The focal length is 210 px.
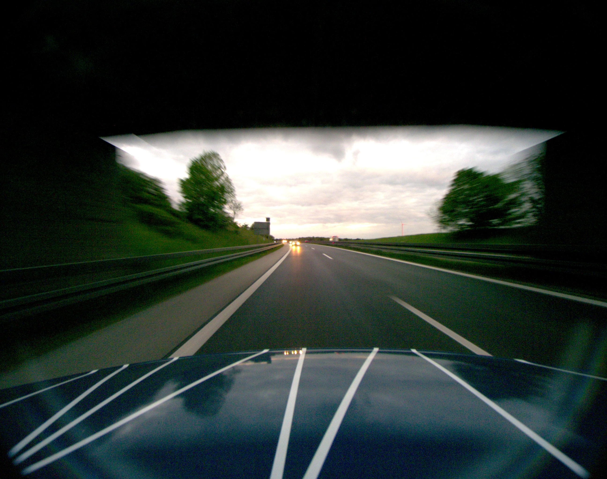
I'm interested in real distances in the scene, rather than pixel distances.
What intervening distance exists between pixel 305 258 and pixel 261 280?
9.54 metres

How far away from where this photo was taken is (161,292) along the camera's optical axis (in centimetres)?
687

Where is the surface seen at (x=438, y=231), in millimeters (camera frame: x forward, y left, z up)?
(46154, -29099, 2235)

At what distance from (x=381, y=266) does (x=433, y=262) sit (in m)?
2.77

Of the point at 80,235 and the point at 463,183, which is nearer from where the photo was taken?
the point at 80,235

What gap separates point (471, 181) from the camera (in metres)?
31.3

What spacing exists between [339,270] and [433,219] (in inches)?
1624

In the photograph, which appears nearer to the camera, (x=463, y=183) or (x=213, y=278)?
(x=213, y=278)

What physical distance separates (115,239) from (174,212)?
48.1ft

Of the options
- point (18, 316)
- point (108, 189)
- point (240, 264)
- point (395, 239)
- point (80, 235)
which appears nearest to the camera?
point (18, 316)

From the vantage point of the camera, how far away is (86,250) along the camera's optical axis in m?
6.90

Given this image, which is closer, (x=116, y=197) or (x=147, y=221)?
(x=116, y=197)

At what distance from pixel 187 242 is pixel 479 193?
39693 millimetres

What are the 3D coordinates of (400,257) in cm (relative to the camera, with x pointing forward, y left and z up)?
(1504, -676, -113)

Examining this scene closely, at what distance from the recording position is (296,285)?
790 cm

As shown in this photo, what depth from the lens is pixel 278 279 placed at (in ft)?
29.8

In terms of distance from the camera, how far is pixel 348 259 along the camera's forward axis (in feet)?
53.0

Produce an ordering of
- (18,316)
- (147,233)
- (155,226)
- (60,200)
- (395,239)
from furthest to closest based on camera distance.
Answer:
(395,239) > (155,226) > (147,233) > (60,200) > (18,316)

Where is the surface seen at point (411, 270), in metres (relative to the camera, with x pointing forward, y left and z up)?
(9.98, -5.02, -1.33)

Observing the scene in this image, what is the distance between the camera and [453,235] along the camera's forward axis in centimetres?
3634

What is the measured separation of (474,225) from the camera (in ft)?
102

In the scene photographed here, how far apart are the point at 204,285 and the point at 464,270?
10.7m

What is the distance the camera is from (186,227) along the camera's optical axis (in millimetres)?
20212
